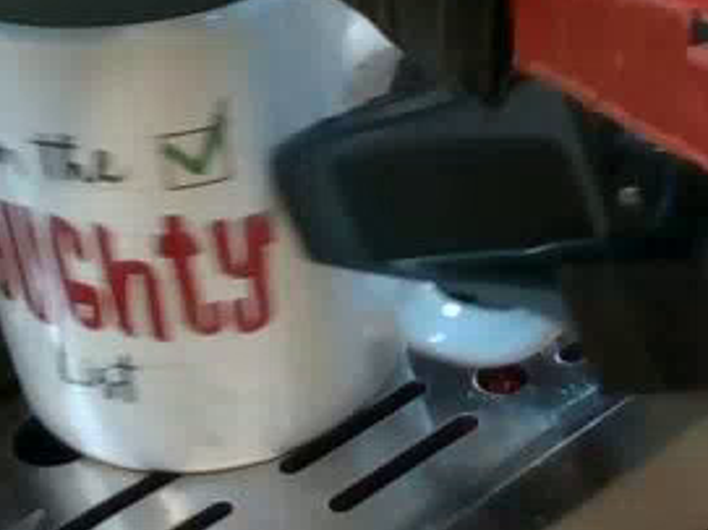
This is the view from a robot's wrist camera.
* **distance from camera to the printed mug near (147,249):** 278 mm.
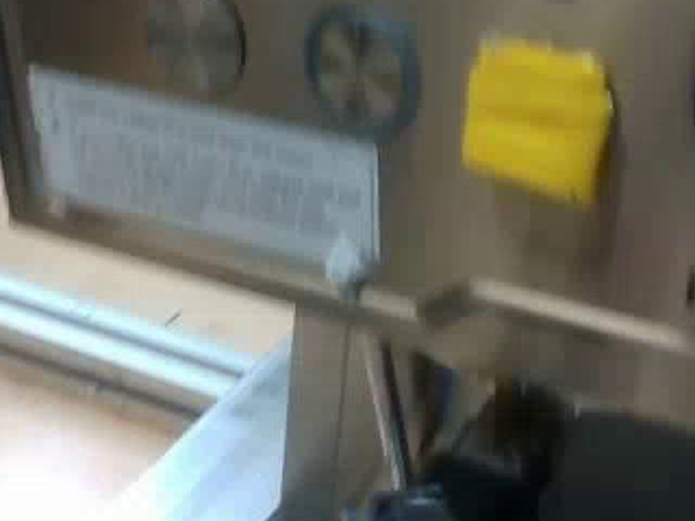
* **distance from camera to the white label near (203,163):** 227 mm.
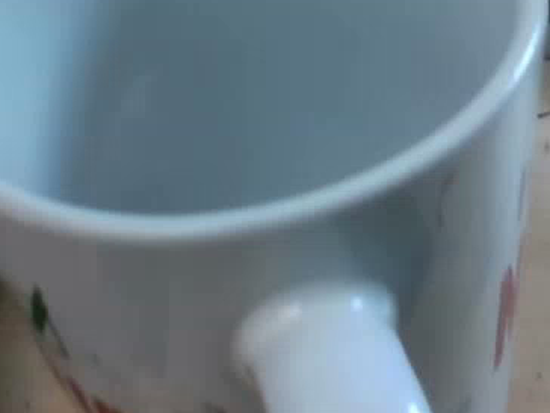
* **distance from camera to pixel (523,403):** 184 mm.
